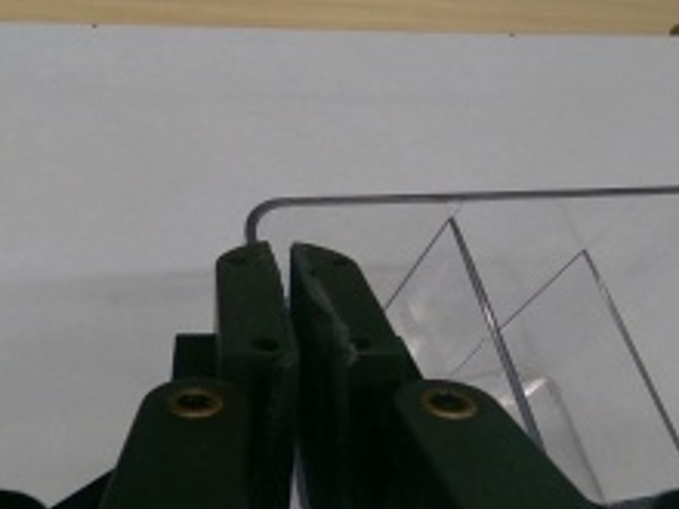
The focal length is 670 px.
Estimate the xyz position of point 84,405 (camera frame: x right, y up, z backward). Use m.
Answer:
(-0.077, -0.046, -0.193)

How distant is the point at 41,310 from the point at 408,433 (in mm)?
169

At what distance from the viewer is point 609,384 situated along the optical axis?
0.822 ft

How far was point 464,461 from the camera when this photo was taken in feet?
0.222

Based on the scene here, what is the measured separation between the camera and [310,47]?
12.19 inches

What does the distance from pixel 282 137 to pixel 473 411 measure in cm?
21.2

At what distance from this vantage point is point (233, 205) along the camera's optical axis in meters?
0.249

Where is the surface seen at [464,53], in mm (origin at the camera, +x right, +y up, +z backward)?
(57, 94, -334)

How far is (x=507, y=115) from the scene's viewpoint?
0.317 metres

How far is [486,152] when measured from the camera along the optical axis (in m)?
0.300

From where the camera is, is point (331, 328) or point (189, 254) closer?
point (331, 328)

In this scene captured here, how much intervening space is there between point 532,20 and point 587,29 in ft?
0.109

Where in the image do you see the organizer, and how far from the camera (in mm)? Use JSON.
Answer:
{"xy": [572, 343], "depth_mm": 257}

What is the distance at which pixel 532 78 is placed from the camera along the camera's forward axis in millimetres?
336

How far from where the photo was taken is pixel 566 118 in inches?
12.85

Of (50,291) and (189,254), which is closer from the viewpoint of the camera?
(50,291)

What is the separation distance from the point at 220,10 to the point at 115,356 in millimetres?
205

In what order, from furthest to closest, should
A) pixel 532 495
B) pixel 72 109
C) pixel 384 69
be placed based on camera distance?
pixel 384 69, pixel 72 109, pixel 532 495
